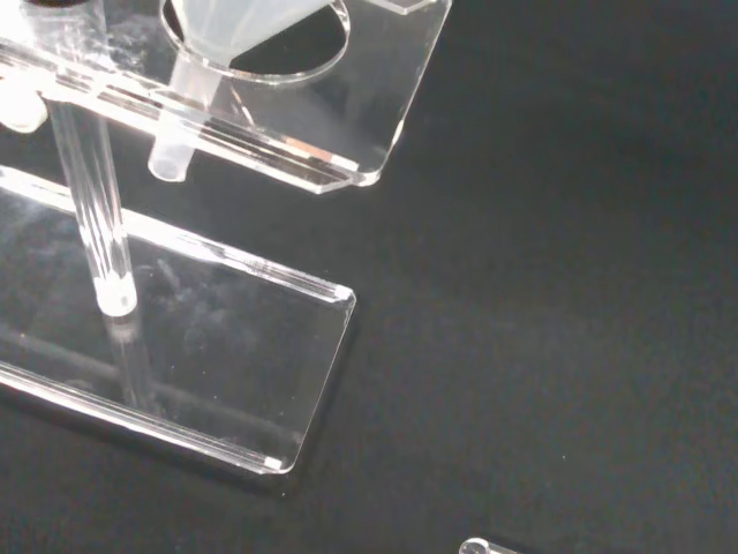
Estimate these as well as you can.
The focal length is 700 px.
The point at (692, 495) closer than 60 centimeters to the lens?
Yep
